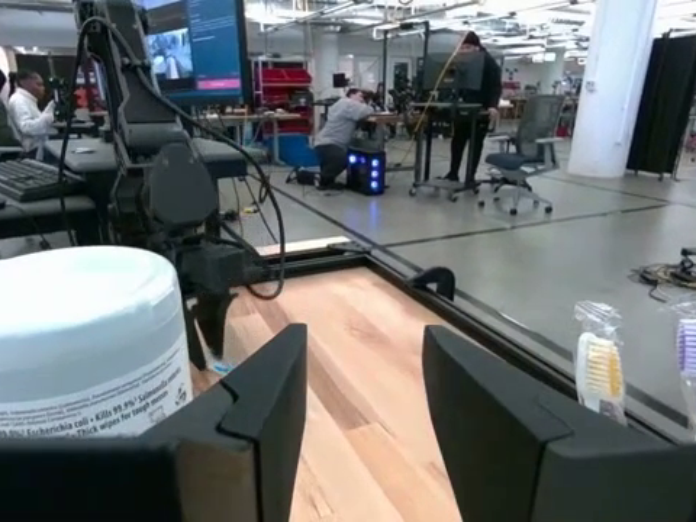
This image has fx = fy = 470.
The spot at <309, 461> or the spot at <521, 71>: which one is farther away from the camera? The spot at <521, 71>.
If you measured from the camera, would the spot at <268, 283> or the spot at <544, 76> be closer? The spot at <268, 283>.
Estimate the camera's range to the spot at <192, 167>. 17.3 inches.
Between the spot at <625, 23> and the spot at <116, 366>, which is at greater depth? The spot at <625, 23>.
